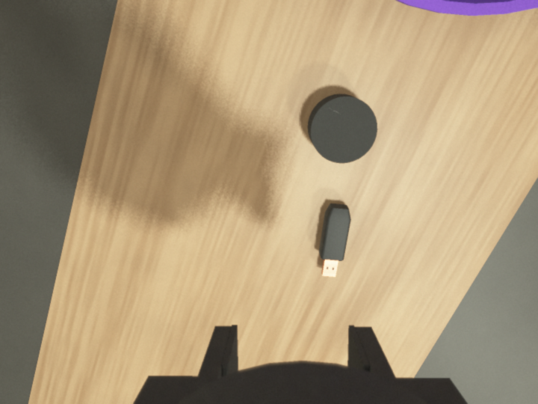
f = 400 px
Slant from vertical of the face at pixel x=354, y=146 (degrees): 90
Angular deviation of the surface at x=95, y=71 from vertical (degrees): 90
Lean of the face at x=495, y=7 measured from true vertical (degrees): 90
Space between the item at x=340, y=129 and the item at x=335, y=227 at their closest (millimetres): 28
